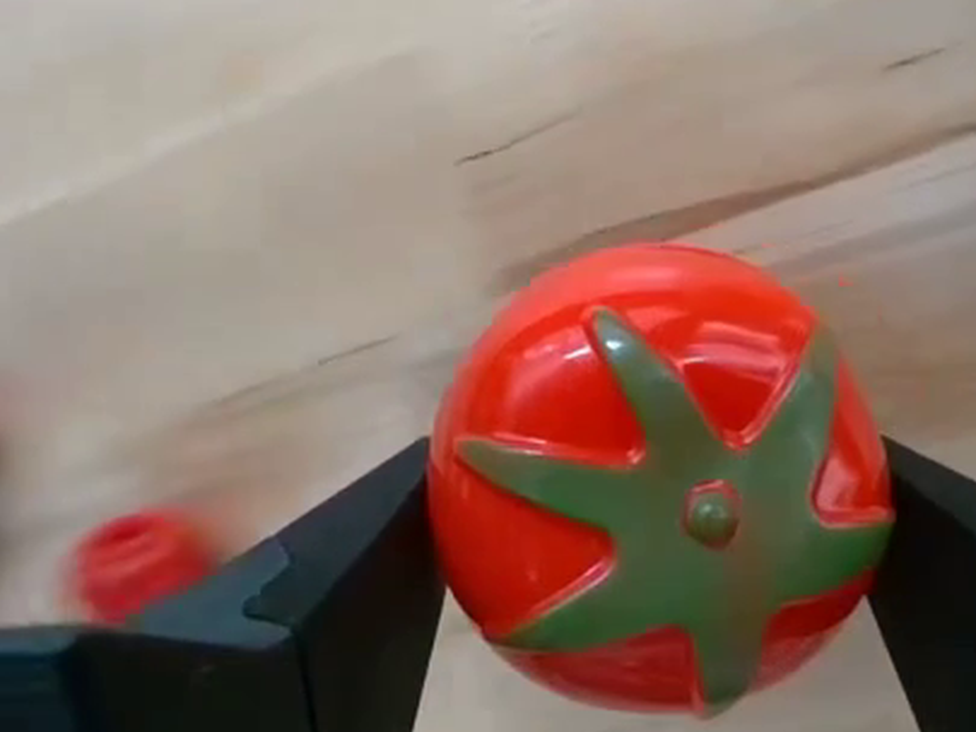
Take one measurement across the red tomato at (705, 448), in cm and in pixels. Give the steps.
True size ≈ 4.8 cm
Edge pixels: (462, 603), (842, 362)
Size in pixels = sqrt((842 - 462)^2 + (603 - 362)^2) = 450 px
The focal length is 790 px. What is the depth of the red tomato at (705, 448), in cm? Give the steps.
Depth = focal length * true size / size in pixels = 790 * 4.8 / 450 = 8.4 cm
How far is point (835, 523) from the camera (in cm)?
8.1
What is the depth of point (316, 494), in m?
0.15
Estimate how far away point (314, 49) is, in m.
0.14
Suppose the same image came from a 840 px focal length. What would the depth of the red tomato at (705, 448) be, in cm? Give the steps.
Depth = focal length * true size / size in pixels = 840 * 4.8 / 450 = 9.0 cm
